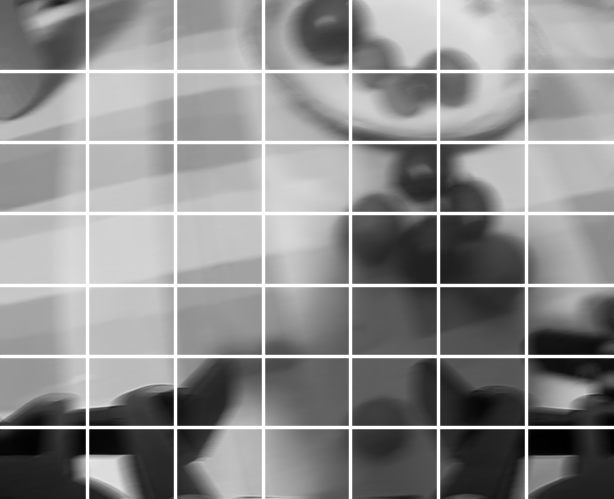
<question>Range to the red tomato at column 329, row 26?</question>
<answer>From the viewpoint of this photo, the red tomato at column 329, row 26 is 24.1 cm away.</answer>
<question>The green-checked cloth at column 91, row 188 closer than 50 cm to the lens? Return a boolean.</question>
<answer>True</answer>
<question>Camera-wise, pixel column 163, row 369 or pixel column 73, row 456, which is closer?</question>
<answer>Of pixel column 163, row 369 and pixel column 73, row 456, nearest the camera position is pixel column 73, row 456.</answer>
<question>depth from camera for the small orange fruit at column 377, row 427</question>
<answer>The depth of the small orange fruit at column 377, row 427 is 18.9 cm.</answer>
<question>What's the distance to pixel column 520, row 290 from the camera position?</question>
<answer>In camera coordinates, pixel column 520, row 290 has a depth of 20.2 cm.</answer>
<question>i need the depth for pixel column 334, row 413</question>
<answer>Looking through the camera, pixel column 334, row 413 is about 19.4 cm away.</answer>
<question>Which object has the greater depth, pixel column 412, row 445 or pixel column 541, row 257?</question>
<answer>Of pixel column 412, row 445 and pixel column 541, row 257, the one sitting further away is pixel column 541, row 257.</answer>
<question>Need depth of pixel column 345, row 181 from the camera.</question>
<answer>The distance between the lens and pixel column 345, row 181 is 24.4 cm.</answer>
